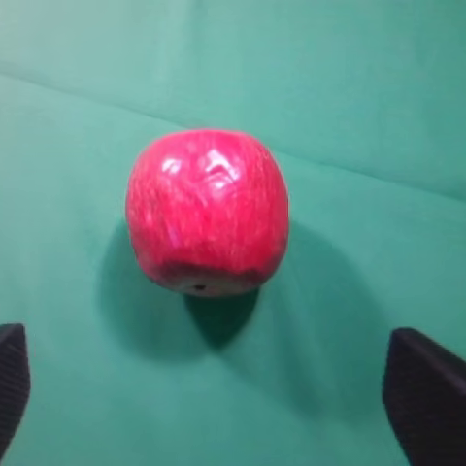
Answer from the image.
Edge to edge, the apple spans seven centimetres.
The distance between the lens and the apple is twenty centimetres.
